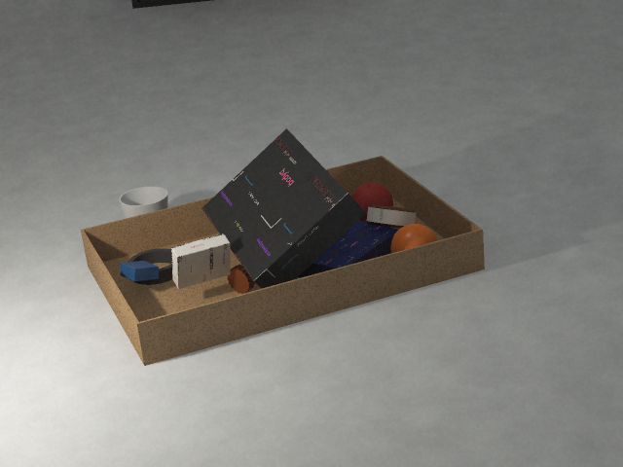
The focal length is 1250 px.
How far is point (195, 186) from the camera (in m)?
2.57
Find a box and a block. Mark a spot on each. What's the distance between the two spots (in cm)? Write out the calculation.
Box: at (201, 261), depth ~ 205.6 cm
Block: at (139, 270), depth ~ 210.5 cm
Offset in the image plane ~ 10.9 cm
Depth offset = 210.5 - 205.6 = 4.9 cm
Straight-line distance = sqrt(offset in the image plane**2 + depth offset**2) = sqrt(10.9**2 + 4.9**2) = 12.0 cm
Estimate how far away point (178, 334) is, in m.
1.94
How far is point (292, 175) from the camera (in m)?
2.11
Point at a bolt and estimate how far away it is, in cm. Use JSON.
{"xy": [239, 279], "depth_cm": 210.1}
